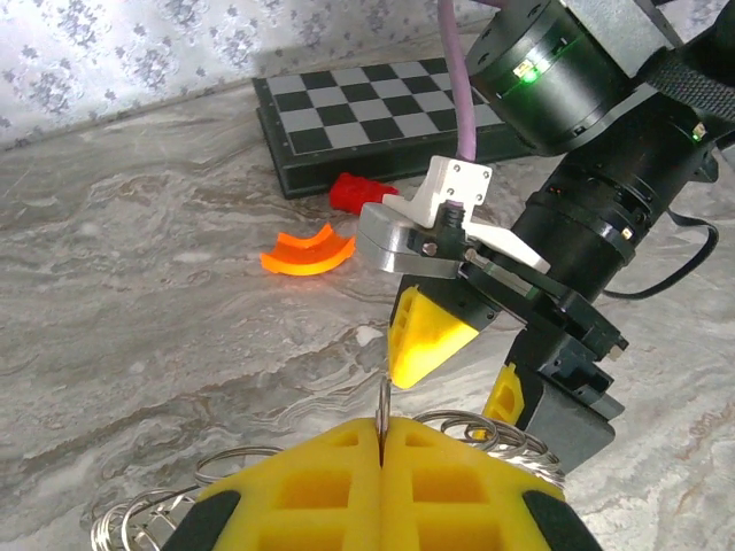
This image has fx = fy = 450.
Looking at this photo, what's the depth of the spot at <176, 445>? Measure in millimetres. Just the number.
308
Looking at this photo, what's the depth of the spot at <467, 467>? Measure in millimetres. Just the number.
70
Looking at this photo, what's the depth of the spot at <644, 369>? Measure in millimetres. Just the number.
364
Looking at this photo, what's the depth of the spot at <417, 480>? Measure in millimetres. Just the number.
70
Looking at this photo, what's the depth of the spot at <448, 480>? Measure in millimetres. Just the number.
71
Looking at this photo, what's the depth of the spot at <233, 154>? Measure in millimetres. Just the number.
512
